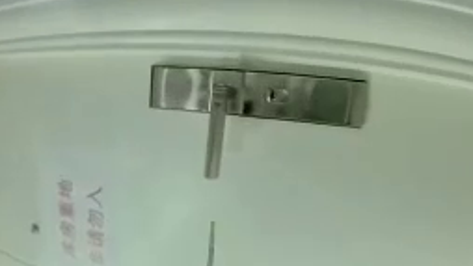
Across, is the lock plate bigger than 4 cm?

Yes.

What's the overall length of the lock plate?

33.2 cm.

